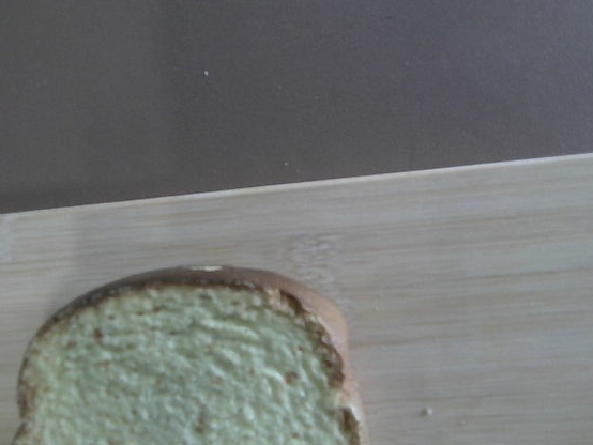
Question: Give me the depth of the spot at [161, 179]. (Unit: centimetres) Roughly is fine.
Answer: The spot at [161, 179] sits about 18 cm away.

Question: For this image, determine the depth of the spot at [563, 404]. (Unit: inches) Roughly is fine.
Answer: I'd say 6 in.

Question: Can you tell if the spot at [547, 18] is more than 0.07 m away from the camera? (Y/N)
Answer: Y

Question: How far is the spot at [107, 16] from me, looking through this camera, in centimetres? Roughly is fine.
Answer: Approximately 18 cm.

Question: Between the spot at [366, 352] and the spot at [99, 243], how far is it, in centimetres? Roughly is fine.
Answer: approx 10 cm

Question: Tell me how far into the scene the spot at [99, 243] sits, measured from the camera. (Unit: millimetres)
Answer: About 168 mm from the camera.

